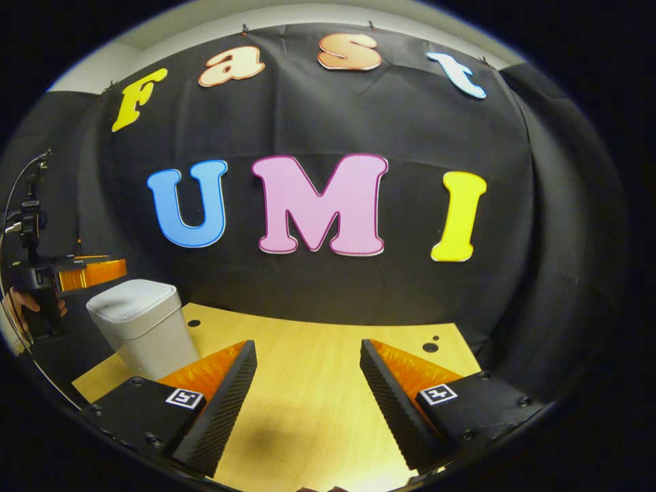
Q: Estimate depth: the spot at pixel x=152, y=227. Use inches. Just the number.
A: 24.9
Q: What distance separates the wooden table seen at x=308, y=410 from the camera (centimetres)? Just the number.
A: 36.4
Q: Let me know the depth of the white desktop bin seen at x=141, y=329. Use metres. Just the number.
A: 0.290
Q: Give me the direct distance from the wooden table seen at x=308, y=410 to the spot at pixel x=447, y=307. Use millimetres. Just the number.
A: 573
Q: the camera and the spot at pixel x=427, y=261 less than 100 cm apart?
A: Yes
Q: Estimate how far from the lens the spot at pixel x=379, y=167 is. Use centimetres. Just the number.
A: 53.9
